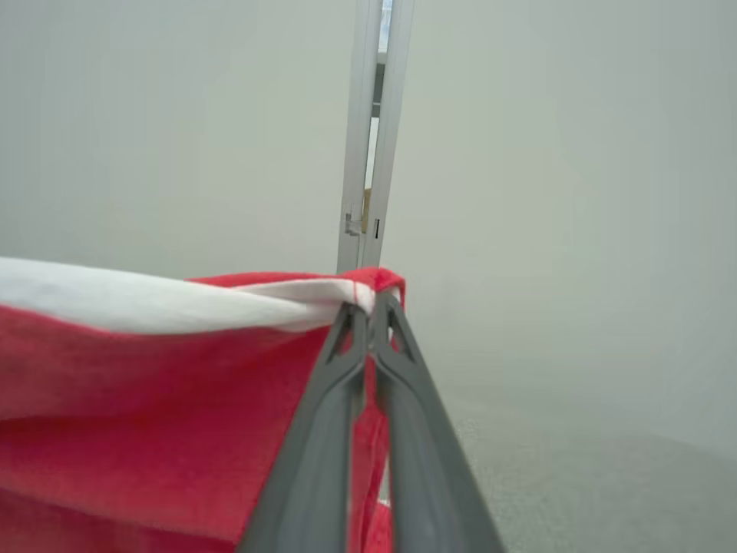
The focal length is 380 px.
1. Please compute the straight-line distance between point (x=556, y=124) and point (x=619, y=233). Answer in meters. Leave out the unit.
0.199
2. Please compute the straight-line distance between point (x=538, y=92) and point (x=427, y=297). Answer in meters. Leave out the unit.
0.365
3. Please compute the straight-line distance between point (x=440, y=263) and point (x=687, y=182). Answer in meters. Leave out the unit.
0.381
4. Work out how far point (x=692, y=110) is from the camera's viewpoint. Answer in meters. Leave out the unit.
0.535
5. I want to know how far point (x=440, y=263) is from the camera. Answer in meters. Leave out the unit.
0.664
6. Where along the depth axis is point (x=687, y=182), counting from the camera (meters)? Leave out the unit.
0.564
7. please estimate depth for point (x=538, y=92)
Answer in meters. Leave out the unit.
0.558
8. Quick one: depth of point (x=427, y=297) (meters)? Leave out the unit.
0.689
